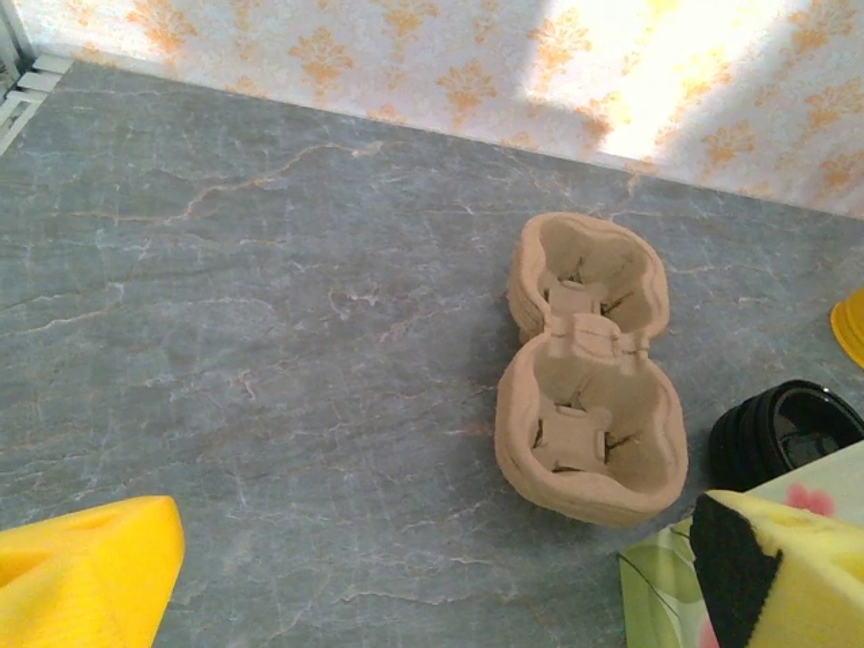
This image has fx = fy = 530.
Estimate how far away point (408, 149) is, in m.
0.505
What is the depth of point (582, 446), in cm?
33.4
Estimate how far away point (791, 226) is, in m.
0.562
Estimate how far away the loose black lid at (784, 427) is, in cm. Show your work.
Actual size ≈ 9.3 cm
Opposite edges: (708, 462), (843, 401)
Size in the image = √((843 - 708)² + (462 - 401)²) = 148 px
Depth = focal length × actual size / size in the image = 530 × 9.3 / 148 = 33.3 cm
